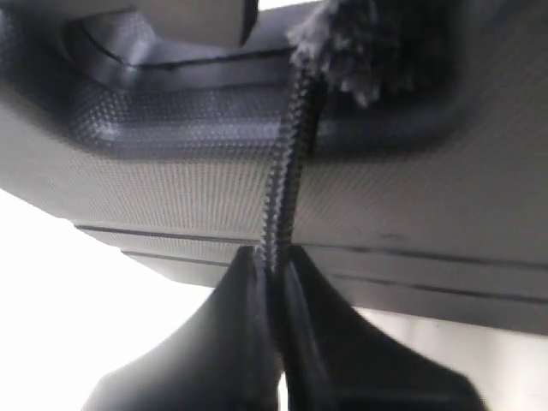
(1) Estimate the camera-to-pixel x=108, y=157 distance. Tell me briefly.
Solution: Around 13 centimeters.
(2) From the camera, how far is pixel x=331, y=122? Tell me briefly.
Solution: Roughly 10 centimeters from the viewpoint.
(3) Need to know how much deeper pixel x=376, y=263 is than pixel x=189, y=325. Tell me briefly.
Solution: 10 centimeters, approximately.
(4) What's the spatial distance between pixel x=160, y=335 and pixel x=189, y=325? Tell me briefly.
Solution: Looks like 26 centimeters.
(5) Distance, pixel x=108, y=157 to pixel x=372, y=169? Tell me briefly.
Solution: Just about 8 centimeters.
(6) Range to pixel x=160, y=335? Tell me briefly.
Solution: Depth: 31 centimeters.
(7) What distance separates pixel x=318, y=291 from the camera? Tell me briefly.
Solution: Pixel x=318, y=291 sits about 9 centimeters away.
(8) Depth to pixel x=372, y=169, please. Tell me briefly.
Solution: That's 11 centimeters.
